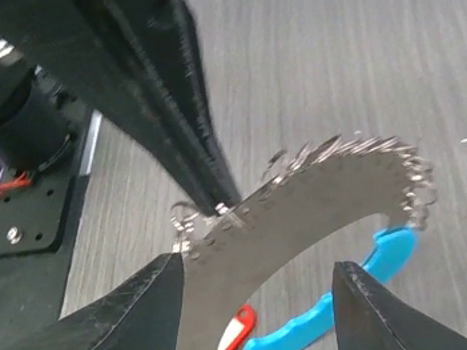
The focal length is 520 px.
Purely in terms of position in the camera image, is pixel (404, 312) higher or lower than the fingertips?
lower
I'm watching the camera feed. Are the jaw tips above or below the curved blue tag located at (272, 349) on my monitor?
above
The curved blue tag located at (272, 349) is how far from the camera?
11.4 inches
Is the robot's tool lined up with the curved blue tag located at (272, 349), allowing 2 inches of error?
no
